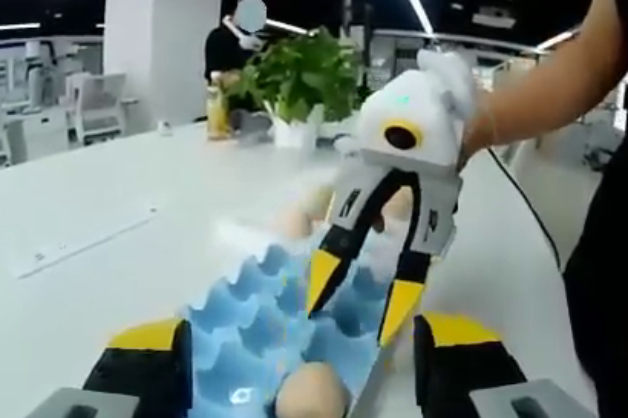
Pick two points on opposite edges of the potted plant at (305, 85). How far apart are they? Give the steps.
True size ≈ 27.3 cm
Opposite edges: (271, 44), (334, 120)
Size in pixels = √((334 − 271)² + (120 − 44)²) = 99 px
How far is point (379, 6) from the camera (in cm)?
481.1
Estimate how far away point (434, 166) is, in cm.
22.3
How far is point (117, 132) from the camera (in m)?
2.630
